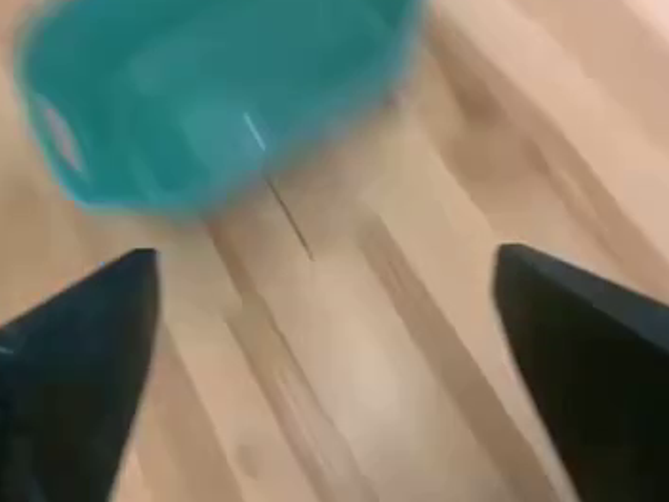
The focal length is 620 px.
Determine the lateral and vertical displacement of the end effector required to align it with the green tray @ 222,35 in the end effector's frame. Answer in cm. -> left by 5.0; up by 0.5
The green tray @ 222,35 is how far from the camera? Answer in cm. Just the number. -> 36.7
